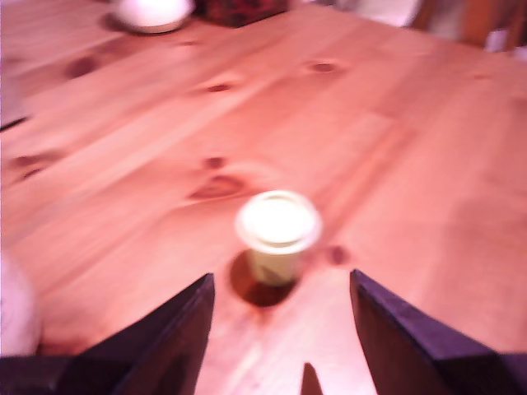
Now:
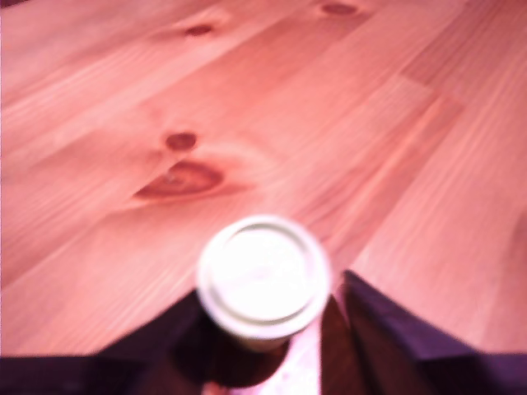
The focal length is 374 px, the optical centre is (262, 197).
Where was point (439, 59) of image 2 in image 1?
[399, 99]
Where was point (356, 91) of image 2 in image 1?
[338, 124]
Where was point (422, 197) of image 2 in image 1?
[386, 192]
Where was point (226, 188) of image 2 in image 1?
[247, 191]
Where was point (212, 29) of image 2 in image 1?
[229, 86]
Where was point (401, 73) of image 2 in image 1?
[370, 110]
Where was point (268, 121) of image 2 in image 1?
[274, 147]
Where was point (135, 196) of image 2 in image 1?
[186, 198]
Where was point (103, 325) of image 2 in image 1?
[175, 274]
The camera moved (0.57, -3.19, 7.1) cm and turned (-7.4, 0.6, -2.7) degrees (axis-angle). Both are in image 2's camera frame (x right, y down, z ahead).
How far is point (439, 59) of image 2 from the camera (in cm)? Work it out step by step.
In image 1: (399, 99)
Lens distortion: small
With the camera's turn undone = (399, 99) rotated by (7.4, -0.6, 2.7) degrees = (406, 53)
Parallax in x = 406 − 439 = -33 px
Pixels from centre = 406 − 262 = 144 px
Depth = (focal length × move right − pixels from centre × move ahead) ÷ parallax = (374 × 0.57 − 144 × 7.1) ÷ (-33) = (213.18 − 1022.4) ÷ (-33) = -809.22 ÷ (-33) = 24.5 cm
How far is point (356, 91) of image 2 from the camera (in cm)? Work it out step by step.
In image 1: (338, 124)
Lens distortion: small
With the camera's turn undone = (338, 124) rotated by (7.4, -0.6, 2.7) degrees = (341, 76)
Parallax in x = 341 − 356 = -15 px
Pixels from centre = 341 − 262 = 79 px
Depth = (focal length × move right − pixels from centre × move ahead) ÷ parallax = (374 × 0.57 − 79 × 7.1) ÷ (-15) = (213.18 − 560.9) ÷ (-15) = -347.72 ÷ (-15) = 23.2 cm
